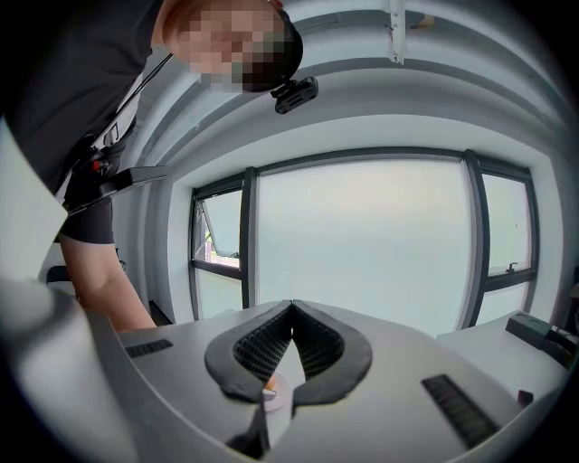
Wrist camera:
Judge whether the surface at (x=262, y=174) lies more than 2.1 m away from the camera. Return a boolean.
False
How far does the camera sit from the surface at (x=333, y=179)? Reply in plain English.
In this image, the depth of the surface at (x=333, y=179) is roughly 0.859 m.
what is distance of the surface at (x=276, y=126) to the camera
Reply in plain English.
The camera sees the surface at (x=276, y=126) at a depth of 0.642 m.
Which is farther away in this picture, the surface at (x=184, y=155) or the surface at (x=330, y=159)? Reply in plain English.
Ranking the surface at (x=184, y=155) and the surface at (x=330, y=159) by depth, the farther comes out as the surface at (x=184, y=155).
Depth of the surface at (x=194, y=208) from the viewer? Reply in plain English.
The surface at (x=194, y=208) has a depth from the camera of 1.351 m.
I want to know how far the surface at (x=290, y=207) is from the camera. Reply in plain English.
In this image, the depth of the surface at (x=290, y=207) is roughly 0.969 m.
